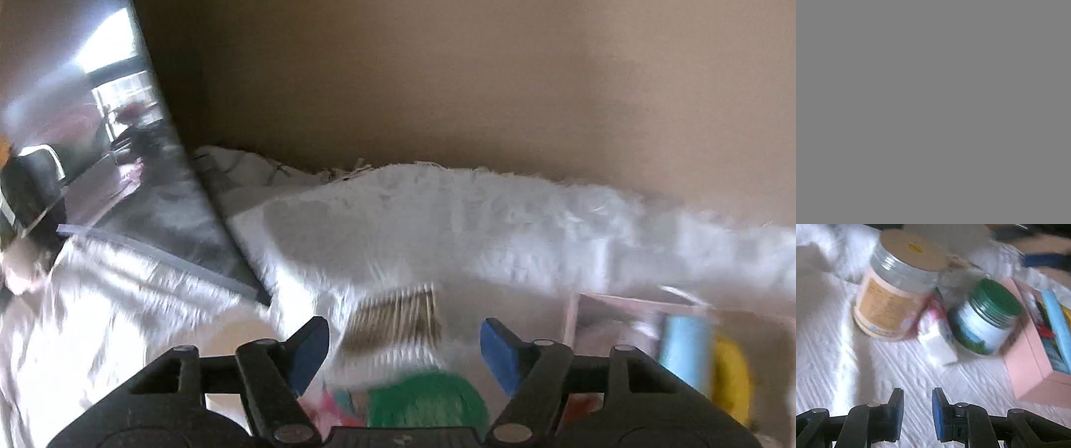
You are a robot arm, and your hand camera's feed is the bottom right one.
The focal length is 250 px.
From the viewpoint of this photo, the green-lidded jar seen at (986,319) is 0.28 metres away.
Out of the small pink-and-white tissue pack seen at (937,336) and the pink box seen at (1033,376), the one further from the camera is the pink box.
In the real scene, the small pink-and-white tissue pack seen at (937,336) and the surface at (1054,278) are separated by 0.38 metres, point to point.
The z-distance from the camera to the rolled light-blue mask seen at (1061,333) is 0.34 metres.
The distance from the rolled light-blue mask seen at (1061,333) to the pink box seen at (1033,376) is 0.10 metres.
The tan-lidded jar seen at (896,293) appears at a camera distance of 0.22 metres.
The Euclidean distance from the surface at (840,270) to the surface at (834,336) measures 0.11 metres.
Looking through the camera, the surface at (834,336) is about 0.24 metres away.
